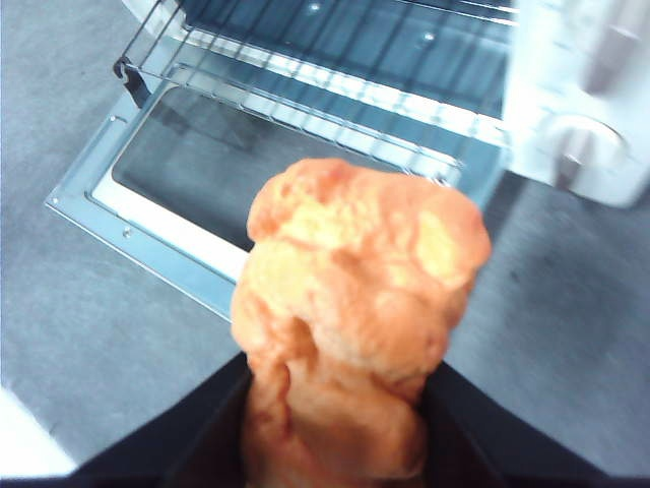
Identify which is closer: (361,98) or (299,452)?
(299,452)

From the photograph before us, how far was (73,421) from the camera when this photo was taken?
33.1 cm

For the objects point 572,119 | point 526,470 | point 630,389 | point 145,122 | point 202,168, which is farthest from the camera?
point 145,122

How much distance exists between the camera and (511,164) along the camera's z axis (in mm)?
273

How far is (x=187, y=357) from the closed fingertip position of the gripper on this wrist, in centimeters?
23.3

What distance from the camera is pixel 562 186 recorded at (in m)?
0.22

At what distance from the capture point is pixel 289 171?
99 mm

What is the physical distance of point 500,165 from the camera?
27.6cm

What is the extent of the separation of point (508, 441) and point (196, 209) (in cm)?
32.9

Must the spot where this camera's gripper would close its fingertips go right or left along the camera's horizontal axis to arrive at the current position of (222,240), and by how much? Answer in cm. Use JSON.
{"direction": "left", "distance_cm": 8.5}

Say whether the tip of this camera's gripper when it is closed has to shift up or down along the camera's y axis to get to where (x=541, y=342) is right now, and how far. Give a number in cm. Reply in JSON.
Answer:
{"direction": "down", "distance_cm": 2.8}

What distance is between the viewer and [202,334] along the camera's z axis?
328mm

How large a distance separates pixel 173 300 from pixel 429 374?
11.27 inches

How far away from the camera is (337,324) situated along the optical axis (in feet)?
0.27

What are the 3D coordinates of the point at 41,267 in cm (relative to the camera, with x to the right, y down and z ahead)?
(-24.6, 2.1, 38.9)

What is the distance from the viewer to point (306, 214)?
0.306 ft

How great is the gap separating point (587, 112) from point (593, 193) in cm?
7.0

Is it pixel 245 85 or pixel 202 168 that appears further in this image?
pixel 202 168

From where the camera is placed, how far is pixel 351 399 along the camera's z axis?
0.08 metres

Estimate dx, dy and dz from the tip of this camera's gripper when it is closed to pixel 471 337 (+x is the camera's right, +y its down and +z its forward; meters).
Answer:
(0.083, 0.028, 0.155)

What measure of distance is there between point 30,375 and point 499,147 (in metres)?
0.38

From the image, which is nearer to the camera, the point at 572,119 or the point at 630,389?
the point at 572,119

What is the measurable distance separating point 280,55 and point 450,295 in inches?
12.18

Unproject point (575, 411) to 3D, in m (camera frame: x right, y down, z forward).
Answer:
(0.132, 0.092, 0.251)

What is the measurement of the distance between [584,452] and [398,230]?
22.6cm

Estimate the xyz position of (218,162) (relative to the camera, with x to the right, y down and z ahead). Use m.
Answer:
(-0.094, -0.066, 0.378)

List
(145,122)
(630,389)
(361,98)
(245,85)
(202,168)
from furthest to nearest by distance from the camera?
(145,122) > (202,168) > (245,85) > (361,98) > (630,389)
